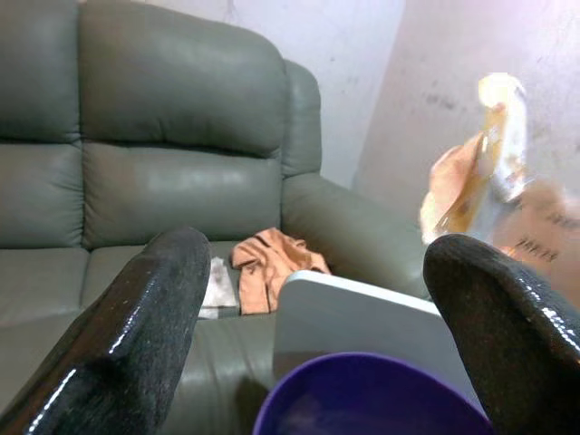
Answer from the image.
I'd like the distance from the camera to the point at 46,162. 845 millimetres
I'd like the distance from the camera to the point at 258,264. 862 millimetres
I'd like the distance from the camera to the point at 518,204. 198 millimetres
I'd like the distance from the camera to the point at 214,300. 758 millimetres
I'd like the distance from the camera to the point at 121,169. 891 millimetres
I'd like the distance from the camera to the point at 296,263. 888 millimetres
